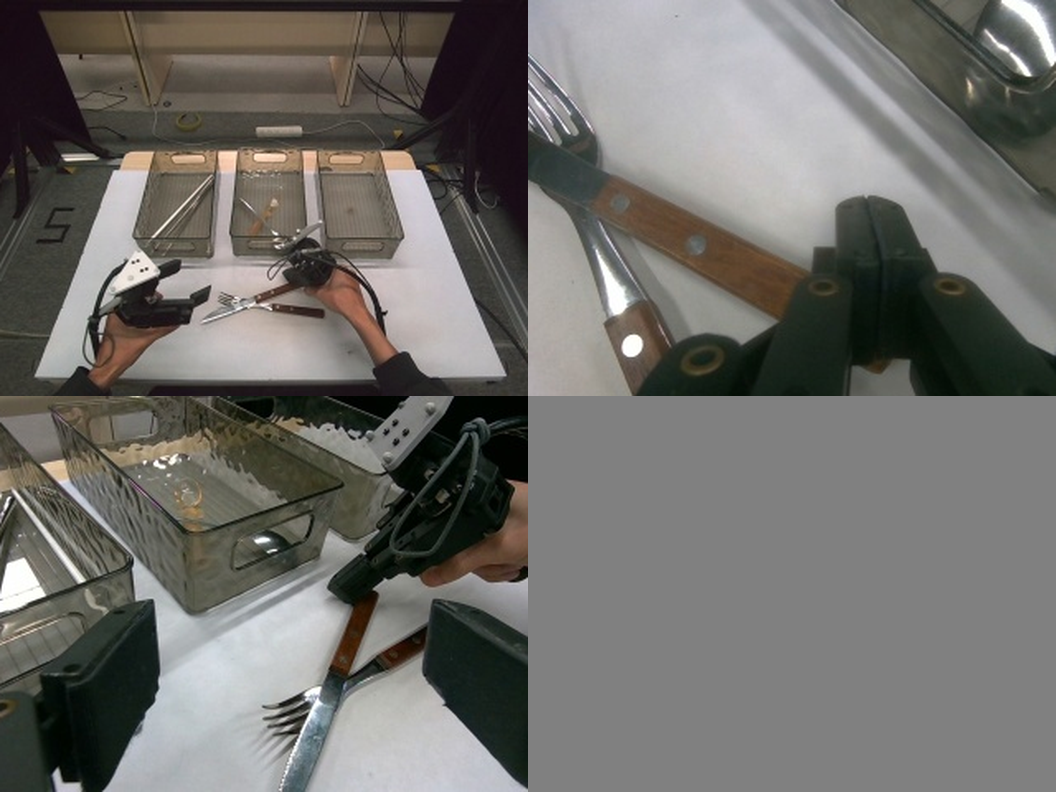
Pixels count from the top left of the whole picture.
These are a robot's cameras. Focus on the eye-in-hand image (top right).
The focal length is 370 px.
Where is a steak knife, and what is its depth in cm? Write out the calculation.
Position in the image: (684, 245)
Opposite edges: (620, 228), (640, 189)
Apparent span = sqrt((640 - 620)^2 + (228 - 189)^2) = 44 px
True span ≈ 1.3 cm
Distance from the camera = focal length * true span / apparent span = 370 * 1.3 / 44 = 10.9 cm
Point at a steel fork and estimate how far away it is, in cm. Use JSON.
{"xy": [612, 276], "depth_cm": 11.4}
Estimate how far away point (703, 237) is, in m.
0.10
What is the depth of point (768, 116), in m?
0.12
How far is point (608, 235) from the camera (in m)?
0.12
